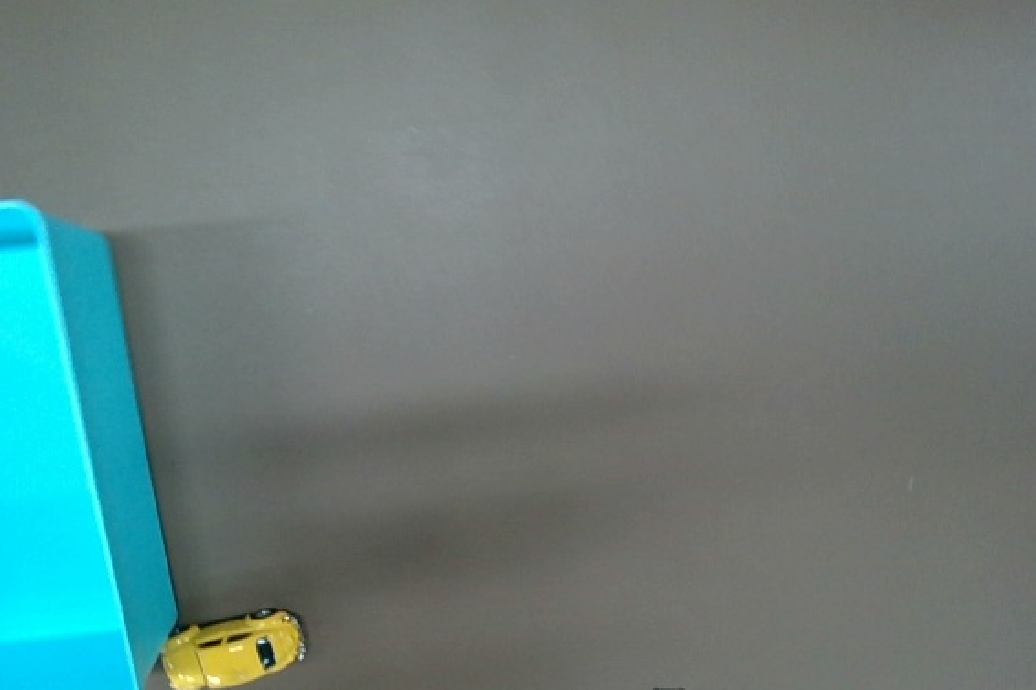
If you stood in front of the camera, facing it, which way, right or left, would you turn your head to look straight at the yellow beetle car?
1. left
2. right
2. right
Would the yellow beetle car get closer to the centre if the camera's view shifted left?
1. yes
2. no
1. yes
